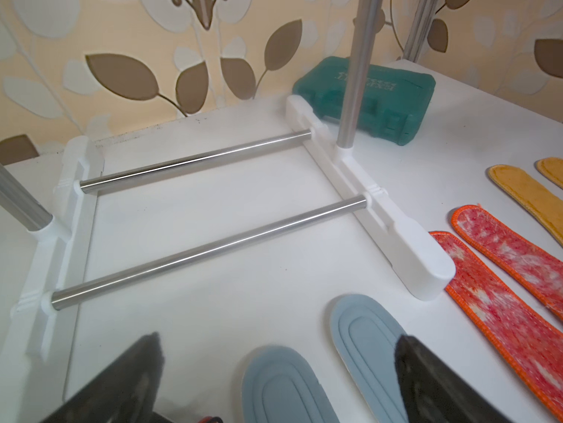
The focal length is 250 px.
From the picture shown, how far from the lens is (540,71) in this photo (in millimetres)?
538

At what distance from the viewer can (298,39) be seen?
1.863 ft

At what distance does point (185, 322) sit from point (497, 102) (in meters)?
0.721

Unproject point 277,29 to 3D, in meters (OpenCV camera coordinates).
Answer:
(-0.010, -0.371, 0.533)

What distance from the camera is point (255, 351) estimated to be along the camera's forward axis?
23.5 centimetres

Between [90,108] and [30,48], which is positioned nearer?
[30,48]

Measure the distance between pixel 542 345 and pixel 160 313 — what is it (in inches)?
14.44

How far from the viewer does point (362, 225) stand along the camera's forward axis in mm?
321

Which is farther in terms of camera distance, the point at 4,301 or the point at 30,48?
the point at 30,48

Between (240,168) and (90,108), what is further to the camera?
(90,108)

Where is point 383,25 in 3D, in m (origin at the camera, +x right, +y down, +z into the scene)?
(0.272, -0.463, 0.654)

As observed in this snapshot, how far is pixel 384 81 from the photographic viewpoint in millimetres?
492

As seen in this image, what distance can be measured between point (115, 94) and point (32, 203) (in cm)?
30.5

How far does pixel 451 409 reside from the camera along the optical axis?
2.63 inches

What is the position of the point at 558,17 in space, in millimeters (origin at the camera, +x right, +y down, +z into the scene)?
(550, -361, 492)

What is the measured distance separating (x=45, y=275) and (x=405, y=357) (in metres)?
0.309

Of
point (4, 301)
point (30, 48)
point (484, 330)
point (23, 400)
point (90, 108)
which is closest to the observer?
point (23, 400)

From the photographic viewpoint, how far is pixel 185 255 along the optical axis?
0.269m

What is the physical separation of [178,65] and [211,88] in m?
0.076

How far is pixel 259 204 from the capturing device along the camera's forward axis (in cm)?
35.4

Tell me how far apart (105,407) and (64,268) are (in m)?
0.262

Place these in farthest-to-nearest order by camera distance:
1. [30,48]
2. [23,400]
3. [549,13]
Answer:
[549,13] → [30,48] → [23,400]

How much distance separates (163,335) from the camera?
244 millimetres
